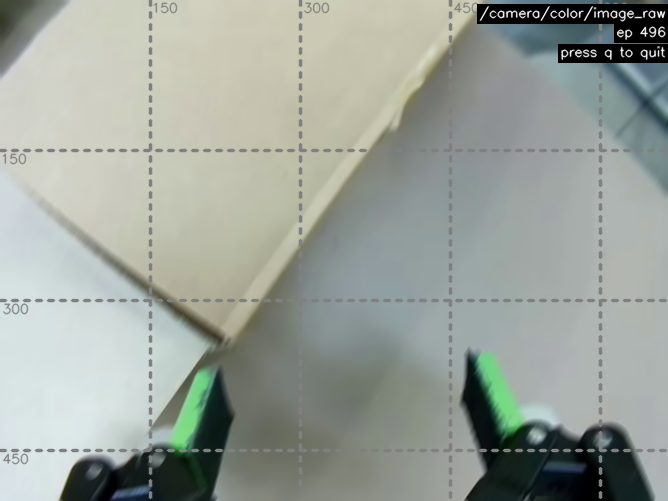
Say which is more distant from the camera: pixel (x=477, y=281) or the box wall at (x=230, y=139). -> That would be pixel (x=477, y=281).
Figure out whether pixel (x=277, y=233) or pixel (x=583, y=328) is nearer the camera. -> pixel (x=277, y=233)
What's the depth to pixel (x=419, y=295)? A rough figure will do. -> Maybe 0.26 m.
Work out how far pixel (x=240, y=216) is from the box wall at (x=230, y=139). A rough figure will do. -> ~0.03 m
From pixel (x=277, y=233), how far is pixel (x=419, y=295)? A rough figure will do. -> approx 0.14 m
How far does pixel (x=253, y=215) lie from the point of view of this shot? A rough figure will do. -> Around 0.14 m.
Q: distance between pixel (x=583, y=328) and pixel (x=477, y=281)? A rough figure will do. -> Straight line: 0.09 m.
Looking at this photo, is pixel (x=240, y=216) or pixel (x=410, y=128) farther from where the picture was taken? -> Pixel (x=410, y=128) is further away.
